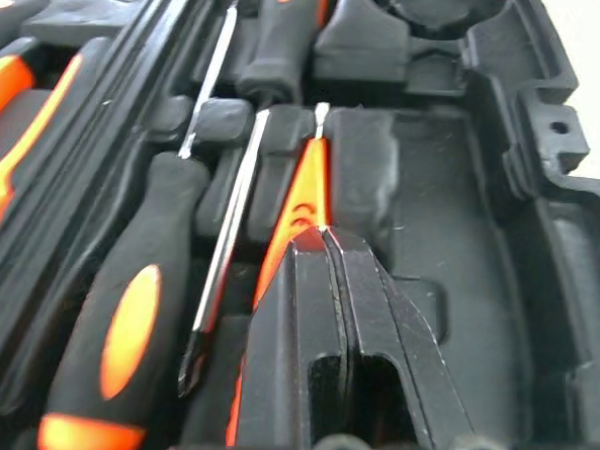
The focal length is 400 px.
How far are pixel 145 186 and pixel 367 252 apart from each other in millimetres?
74

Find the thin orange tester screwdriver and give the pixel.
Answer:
[307,189]

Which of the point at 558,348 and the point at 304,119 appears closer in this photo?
the point at 558,348

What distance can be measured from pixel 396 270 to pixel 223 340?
0.052 meters

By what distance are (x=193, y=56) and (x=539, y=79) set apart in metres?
0.123

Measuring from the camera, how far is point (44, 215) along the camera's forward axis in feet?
0.339

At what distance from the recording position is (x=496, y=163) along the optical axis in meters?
0.126

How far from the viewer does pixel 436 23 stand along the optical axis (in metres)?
0.161

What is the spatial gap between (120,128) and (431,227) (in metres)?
0.100

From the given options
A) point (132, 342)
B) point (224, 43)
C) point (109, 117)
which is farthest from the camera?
point (224, 43)

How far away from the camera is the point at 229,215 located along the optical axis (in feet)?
0.368

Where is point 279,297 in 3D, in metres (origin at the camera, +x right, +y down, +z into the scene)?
(-0.004, 0.012, 0.068)

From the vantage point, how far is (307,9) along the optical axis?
5.98 inches

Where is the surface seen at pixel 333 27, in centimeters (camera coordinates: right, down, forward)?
(1.2, -7.4, 14.8)

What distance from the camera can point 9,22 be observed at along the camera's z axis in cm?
16.1

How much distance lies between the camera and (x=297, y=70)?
0.137 metres

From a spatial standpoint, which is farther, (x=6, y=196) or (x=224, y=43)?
(x=224, y=43)

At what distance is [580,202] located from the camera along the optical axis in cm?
10.6
